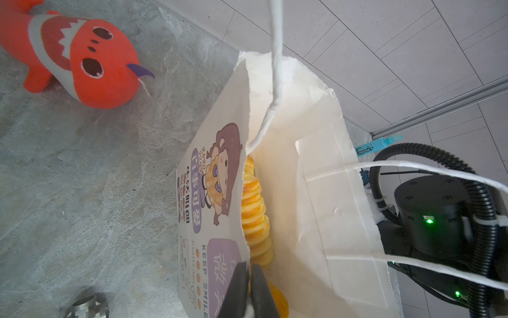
Input: What's nearer the fingertips, the red plush fish or the white paper bag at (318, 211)?
Output: Go with the white paper bag.
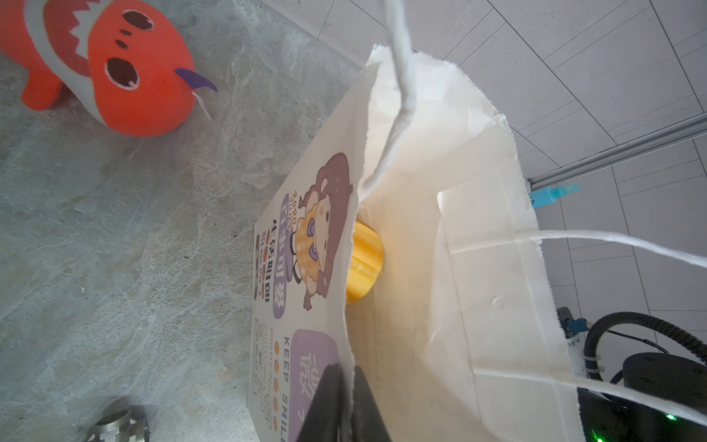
Input: What's nearer the fingertips, the red plush fish or the orange-yellow bun at (366, 258)?
Output: Go with the orange-yellow bun.
